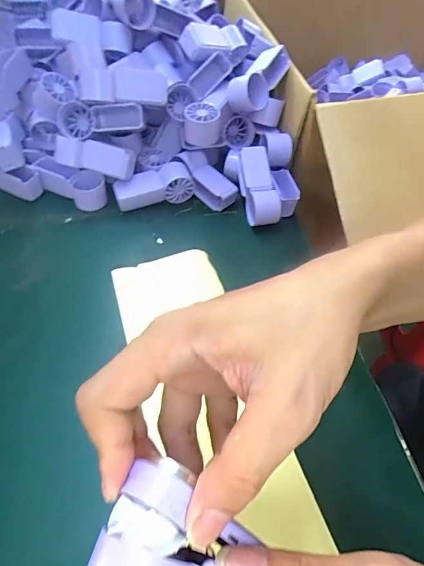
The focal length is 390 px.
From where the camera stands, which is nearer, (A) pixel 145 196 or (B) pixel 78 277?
(B) pixel 78 277

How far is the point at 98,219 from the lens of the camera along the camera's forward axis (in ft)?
1.502

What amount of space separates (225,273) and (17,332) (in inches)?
8.44

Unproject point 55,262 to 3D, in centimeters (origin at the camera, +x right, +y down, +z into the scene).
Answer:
(-16.6, -2.2, 41.4)

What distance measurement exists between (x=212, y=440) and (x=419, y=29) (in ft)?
3.873

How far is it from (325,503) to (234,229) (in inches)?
11.45

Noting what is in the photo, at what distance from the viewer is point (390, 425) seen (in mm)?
330

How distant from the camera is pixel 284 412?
0.150 metres

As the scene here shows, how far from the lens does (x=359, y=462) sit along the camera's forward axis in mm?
313

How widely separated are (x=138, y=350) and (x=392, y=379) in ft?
1.154

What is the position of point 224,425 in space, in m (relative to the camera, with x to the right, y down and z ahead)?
(0.007, 0.076, 0.207)

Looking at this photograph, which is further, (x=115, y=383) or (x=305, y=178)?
(x=305, y=178)

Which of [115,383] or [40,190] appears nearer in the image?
[115,383]

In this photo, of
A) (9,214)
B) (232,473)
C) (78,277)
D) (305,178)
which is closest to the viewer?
(232,473)

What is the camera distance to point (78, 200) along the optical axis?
46.1 centimetres

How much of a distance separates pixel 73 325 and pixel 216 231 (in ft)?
0.628

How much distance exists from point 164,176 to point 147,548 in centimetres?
38.6

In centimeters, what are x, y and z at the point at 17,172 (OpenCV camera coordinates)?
(-22.2, -12.6, 44.4)

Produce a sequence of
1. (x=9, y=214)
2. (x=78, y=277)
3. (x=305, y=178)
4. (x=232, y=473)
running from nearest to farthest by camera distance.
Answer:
(x=232, y=473)
(x=78, y=277)
(x=9, y=214)
(x=305, y=178)

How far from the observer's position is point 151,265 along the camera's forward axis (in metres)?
0.413

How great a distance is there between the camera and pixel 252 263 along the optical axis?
1.439 feet

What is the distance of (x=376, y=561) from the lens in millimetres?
157

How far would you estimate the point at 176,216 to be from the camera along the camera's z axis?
464 millimetres
